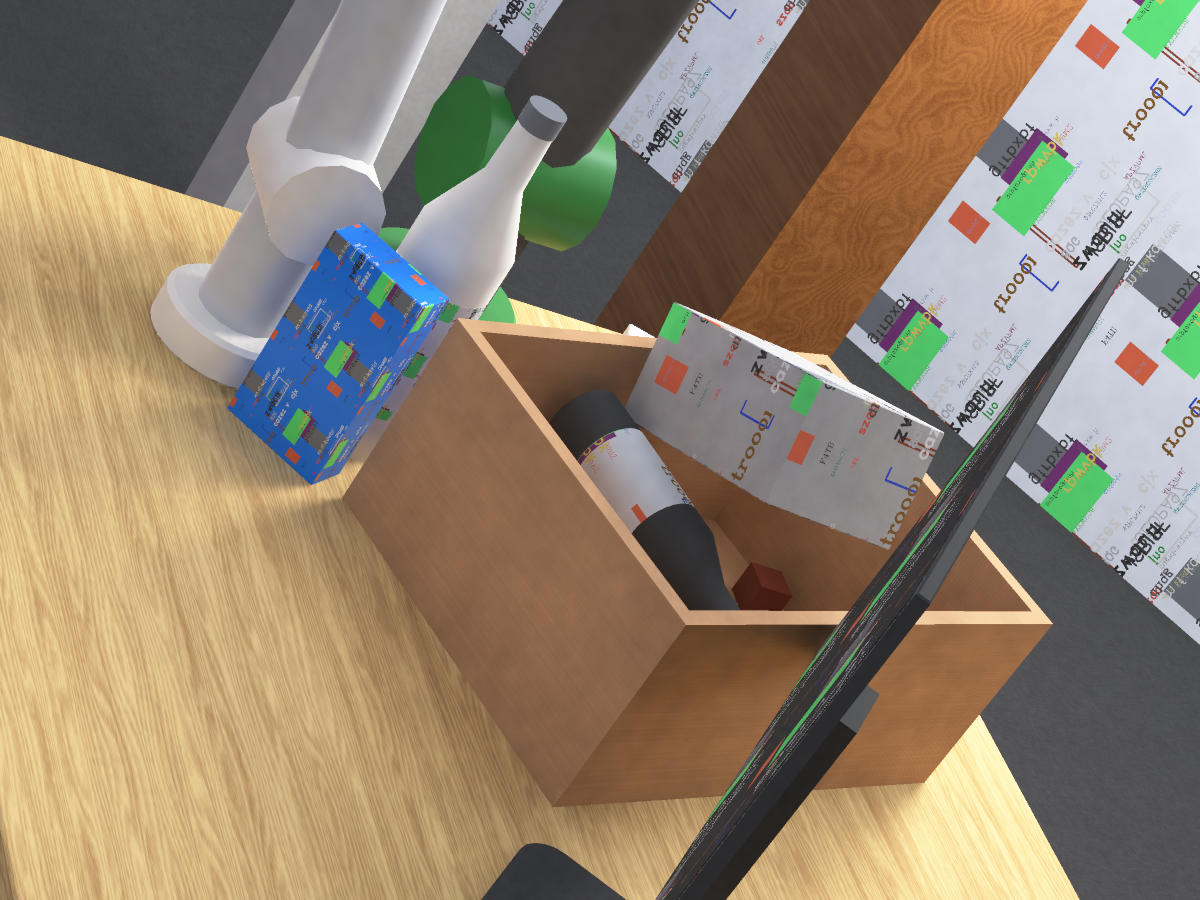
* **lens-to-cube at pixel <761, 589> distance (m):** 2.27
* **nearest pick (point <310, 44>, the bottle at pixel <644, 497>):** bottle at pixel <644, 497>
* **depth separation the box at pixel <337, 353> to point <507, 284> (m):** 2.44
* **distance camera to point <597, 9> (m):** 2.20
